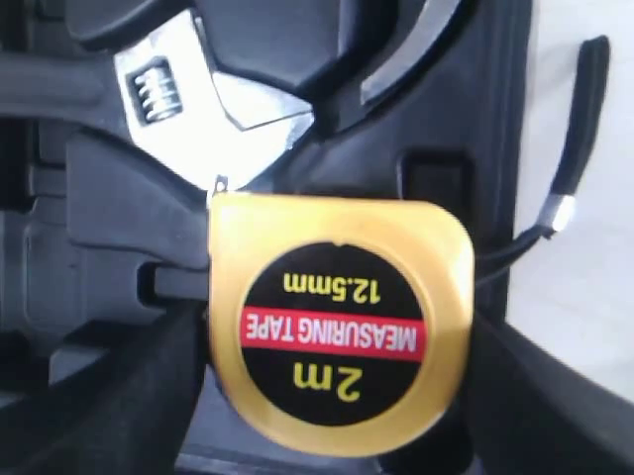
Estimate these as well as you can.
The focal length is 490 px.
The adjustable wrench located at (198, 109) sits 5.7 in from the camera.
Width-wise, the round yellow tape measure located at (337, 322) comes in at 2.1 in.
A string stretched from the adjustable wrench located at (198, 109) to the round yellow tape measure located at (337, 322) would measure 3.2 in.
